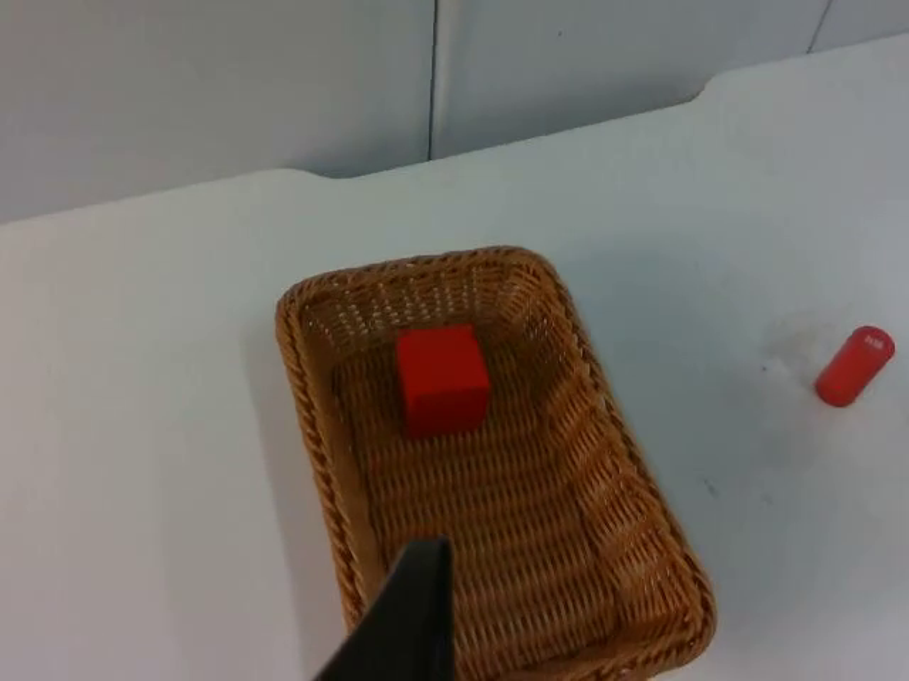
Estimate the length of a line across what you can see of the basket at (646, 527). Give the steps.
True size ~ 18.5 cm
Edge pixels: (324, 515), (633, 441)
Apparent size = sqrt((633 - 324)**2 + (515 - 441)**2) = 318 px
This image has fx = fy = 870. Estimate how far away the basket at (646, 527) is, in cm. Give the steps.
Depth = focal length * true size / apparent size = 870 * 18.5 / 318 = 50.6 cm
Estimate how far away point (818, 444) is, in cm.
59.5
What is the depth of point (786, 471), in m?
0.58
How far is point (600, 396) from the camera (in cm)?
53.2
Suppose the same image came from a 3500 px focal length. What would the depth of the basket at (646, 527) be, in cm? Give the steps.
Depth = focal length * true size / apparent size = 3500 * 18.5 / 318 = 203.6 cm
